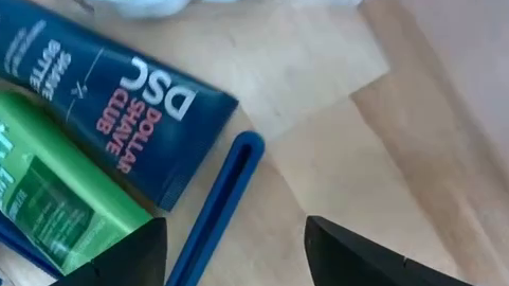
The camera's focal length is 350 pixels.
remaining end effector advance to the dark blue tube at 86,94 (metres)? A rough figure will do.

0.01

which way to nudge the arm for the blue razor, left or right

left

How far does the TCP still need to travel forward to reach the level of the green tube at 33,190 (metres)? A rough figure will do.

0.01

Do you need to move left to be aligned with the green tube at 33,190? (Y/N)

Y

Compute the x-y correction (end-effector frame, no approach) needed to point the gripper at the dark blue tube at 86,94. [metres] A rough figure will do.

left 0.05, up 0.04

